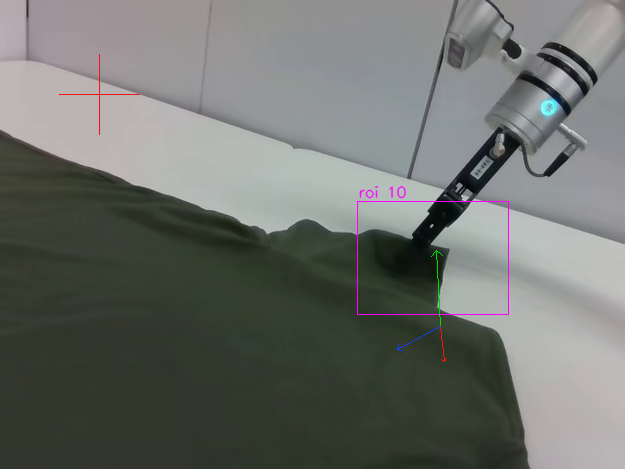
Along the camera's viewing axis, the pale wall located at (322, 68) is 855 mm out.
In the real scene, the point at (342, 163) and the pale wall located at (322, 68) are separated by 137 mm, point to point.
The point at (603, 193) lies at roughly 767 mm from the camera.
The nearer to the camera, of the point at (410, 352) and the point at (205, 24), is the point at (410, 352).
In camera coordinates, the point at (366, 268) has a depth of 547 mm.
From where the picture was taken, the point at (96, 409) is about 332 mm away.
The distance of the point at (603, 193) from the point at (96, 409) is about 676 mm.
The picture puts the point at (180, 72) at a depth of 943 mm.
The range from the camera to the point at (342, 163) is 870 mm.
